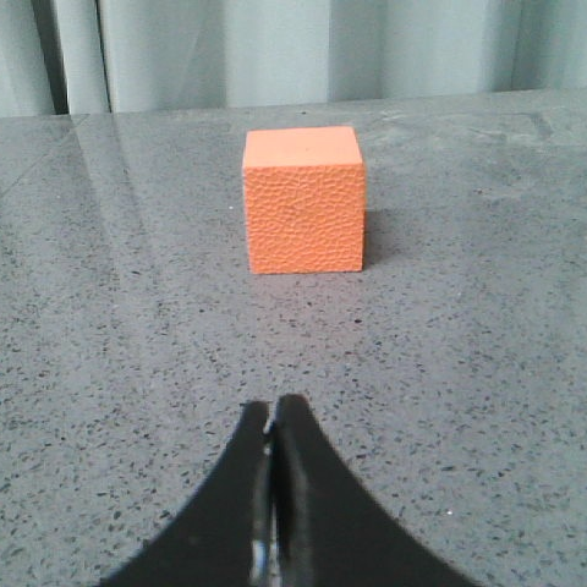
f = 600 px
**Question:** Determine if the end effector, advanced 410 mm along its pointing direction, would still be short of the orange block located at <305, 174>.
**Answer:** no

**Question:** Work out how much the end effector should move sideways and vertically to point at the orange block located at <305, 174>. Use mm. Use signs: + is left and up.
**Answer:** -14, 17

